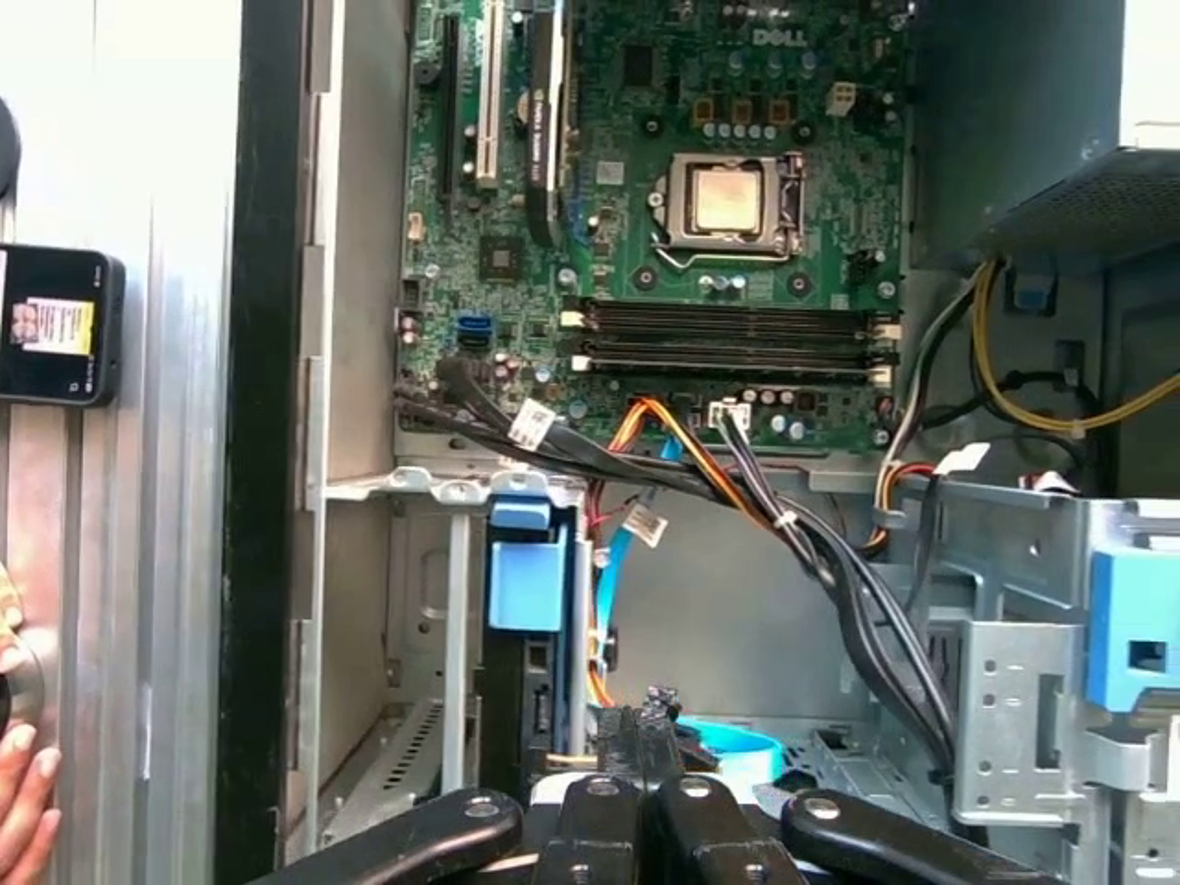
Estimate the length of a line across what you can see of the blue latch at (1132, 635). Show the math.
Physical size ≈ 4.5 cm
Edges: (1132, 550), (1132, 708)
Size in pixels = 708 - 550 = 158 px
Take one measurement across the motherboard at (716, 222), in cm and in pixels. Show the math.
Physical size ≈ 24.1 cm
Edges: (409, 214), (903, 228)
Size in pixels = √((903 - 409)² + (228 - 214)²) = 494 px
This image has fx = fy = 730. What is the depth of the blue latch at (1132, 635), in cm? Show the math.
Distance from the camera = focal length × physical size / size in pixels = 730 × 4.5 / 158 = 20.8 cm
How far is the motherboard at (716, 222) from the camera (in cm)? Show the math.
Distance from the camera = focal length × physical size / size in pixels = 730 × 24.1 / 494 = 35.6 cm
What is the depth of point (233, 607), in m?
0.202
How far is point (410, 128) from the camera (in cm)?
35.7
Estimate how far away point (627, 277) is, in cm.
35.7
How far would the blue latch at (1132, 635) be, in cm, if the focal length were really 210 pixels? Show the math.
Distance from the camera = focal length × physical size / size in pixels = 210 × 4.5 / 158 = 6.0 cm
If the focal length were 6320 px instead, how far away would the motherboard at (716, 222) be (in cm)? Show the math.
Distance from the camera = focal length × physical size / size in pixels = 6320 × 24.1 / 494 = 308.3 cm
